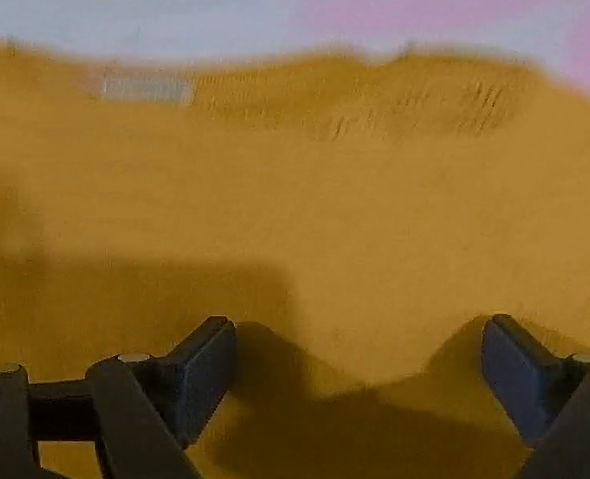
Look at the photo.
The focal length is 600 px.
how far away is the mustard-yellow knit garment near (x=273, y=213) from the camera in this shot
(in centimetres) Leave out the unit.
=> 16.6
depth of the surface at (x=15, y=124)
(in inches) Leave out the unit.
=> 8.2
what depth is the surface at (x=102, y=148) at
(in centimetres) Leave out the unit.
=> 19.1
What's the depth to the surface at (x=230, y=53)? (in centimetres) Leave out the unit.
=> 22.7
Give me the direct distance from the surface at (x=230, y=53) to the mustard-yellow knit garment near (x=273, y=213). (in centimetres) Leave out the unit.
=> 9.1
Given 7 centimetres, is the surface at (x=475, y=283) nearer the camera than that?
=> No
